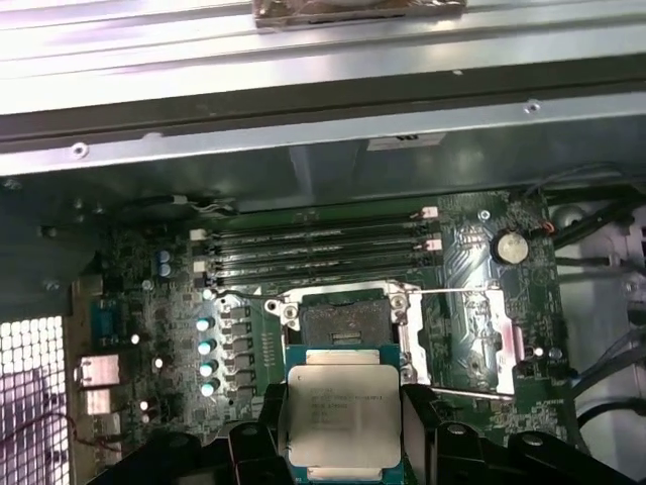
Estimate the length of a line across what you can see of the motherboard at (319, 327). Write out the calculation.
Real span ≈ 30.3 cm
Edge pixels: (93, 342), (560, 313)
Span in the image = √((560 - 93)² + (342 - 313)²) = 468 px
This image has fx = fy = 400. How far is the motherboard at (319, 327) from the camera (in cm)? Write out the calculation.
Depth = focal length × real span / span in the image = 400 × 30.3 / 468 = 25.9 cm
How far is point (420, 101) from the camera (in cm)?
12.1
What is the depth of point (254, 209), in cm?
26.9
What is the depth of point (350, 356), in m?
0.158
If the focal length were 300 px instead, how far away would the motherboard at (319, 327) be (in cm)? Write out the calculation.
Depth = focal length × real span / span in the image = 300 × 30.3 / 468 = 19.4 cm
